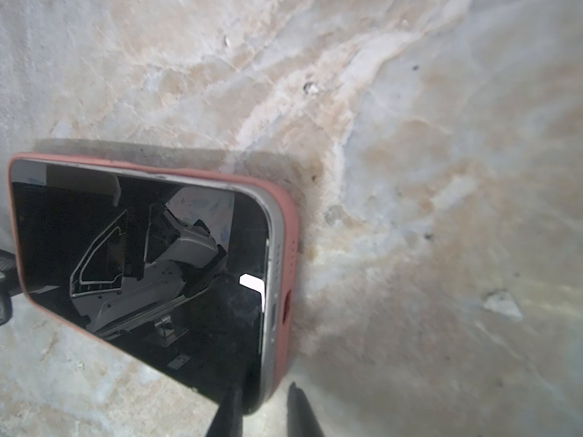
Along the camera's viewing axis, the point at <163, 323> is 110 millimetres out.
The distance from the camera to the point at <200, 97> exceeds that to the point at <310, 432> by 26 millimetres.
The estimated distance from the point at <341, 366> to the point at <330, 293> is 26 millimetres.
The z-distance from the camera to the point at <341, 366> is 107 millimetres.
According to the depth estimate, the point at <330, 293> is 103 millimetres from the camera.
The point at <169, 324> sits 108 millimetres from the camera.
